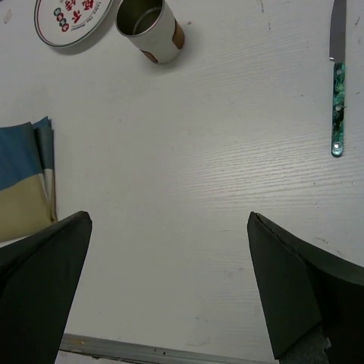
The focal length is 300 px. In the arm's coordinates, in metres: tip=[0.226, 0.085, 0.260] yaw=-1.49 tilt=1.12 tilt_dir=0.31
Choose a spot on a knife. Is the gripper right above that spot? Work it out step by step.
Knife: at (338, 91)
Going straight down, the gripper lands at: (259, 233)
Error right in the picture ≈ 0.101 m
Error up in the picture ≈ 0.167 m
Picture right, in the arm's axes = (cos(yaw), sin(yaw)) = (cos(-1.49), sin(-1.49)) = (0.081, -0.997)
Picture up, in the arm's axes = (-sin(yaw), cos(yaw)) = (0.997, 0.081)
Move = error right × picture right + error up × picture up = 0.101 × (0.081, -0.997) + 0.167 × (0.997, 0.081) = (0.175, -0.087) m
New position = tip + move = (0.226, 0.085) + (0.175, -0.087) = (0.401, -0.002) m
Length of the move = √(0.175² + (-0.087)²) = 0.195 m
Lined up (within 0.02 m)? 0.195 ≥ 0.02, so no
